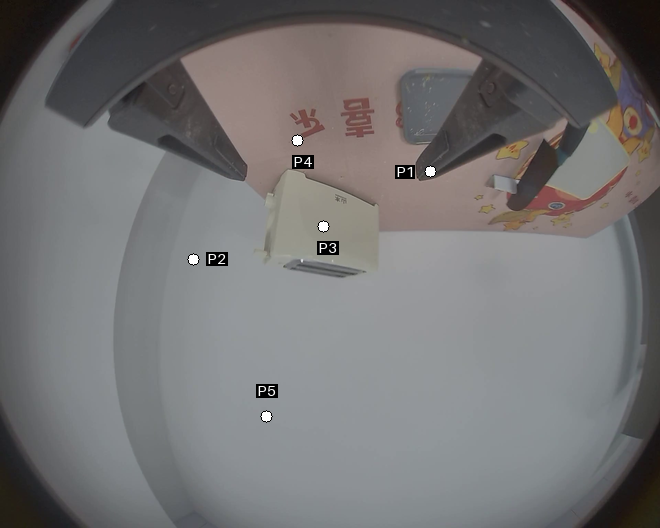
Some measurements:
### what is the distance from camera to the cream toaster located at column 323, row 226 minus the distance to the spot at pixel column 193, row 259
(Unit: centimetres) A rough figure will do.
Estimated -42 centimeters.

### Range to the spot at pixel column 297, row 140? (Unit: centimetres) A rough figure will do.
The spot at pixel column 297, row 140 sits about 24 centimeters away.

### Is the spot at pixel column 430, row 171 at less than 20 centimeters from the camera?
Yep.

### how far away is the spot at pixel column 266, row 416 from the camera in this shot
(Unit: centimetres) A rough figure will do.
The camera is 47 centimeters from the spot at pixel column 266, row 416.

